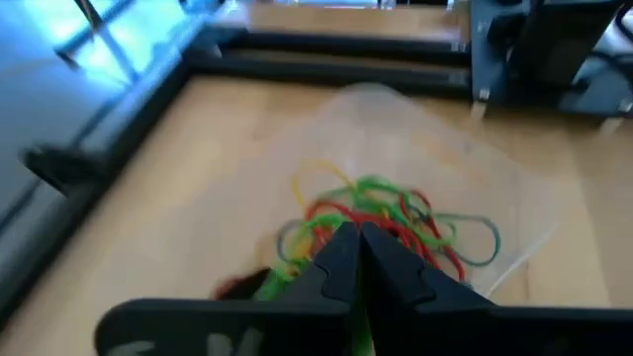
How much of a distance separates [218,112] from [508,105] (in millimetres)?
274

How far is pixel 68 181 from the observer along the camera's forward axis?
0.276m

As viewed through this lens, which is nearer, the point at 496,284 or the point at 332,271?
the point at 332,271

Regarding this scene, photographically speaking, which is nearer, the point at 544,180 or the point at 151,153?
the point at 544,180

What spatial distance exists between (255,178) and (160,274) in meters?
0.103

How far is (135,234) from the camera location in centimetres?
25.3

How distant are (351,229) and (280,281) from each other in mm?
103

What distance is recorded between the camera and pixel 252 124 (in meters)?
0.315

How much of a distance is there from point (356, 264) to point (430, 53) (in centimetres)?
32.0

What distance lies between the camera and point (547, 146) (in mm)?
267

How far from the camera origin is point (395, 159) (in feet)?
0.896

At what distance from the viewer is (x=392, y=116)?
30.4 cm

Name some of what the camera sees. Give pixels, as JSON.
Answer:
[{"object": "green rubber band", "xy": [363, 334]}, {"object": "clear bin", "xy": [514, 198]}]

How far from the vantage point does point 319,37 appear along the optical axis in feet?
1.206

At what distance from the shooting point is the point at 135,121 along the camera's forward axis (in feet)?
1.012

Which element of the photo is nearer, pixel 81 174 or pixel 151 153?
pixel 81 174

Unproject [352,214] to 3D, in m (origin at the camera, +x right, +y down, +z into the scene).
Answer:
(0.022, 0.022, 0.213)

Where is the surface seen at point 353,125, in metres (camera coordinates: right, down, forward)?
(0.032, -0.053, 0.301)
